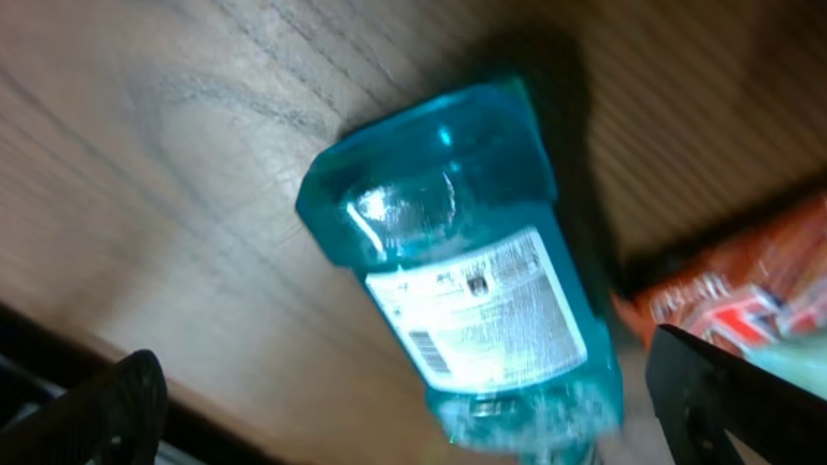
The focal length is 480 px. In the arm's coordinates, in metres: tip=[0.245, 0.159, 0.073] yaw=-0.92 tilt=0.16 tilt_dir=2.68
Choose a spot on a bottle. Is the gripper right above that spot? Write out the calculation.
Bottle: pixel (428, 193)
Spot straight below the gripper: (413, 252)
Error right in the picture ~ 0.003 m
Error up in the picture ~ 0.019 m
Picture right, in the arm's axes = (cos(yaw), sin(yaw)) = (cos(-0.92), sin(-0.92)) = (0.606, -0.796)
Picture up, in the arm's axes = (-sin(yaw), cos(yaw)) = (0.796, 0.606)
Move = error right * picture right + error up * picture up = 0.003 * (0.606, -0.796) + 0.019 * (0.796, 0.606) = (0.017, 0.009) m
Goal = tip + move = (0.245, 0.159) + (0.017, 0.009) = (0.262, 0.168) m
Length of the move = sqrt(0.017**2 + 0.009**2) = 0.019 m
Lined up (within 0.02 m)? 0.019 < 0.02, so yes
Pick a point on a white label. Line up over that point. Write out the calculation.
White label: pixel (477, 311)
Spot straight below the gripper: (413, 252)
Error right in the picture ~ 0.019 m
Error up in the picture ~ -0.020 m
Picture right, in the arm's axes = (cos(yaw), sin(yaw)) = (cos(-0.92), sin(-0.92)) = (0.606, -0.796)
Picture up, in the arm's axes = (-sin(yaw), cos(yaw)) = (0.796, 0.606)
Move = error right * picture right + error up * picture up = 0.019 * (0.606, -0.796) + (-0.020) * (0.796, 0.606) = (-0.004, -0.027) m
Goal = tip + move = (0.245, 0.159) + (-0.004, -0.027) = (0.241, 0.132) m
Length of the move = sqrt((-0.004)**2 + (-0.027)**2) = 0.027 m
Already lined up (within 0.02 m)? 0.027 >= 0.02, so no
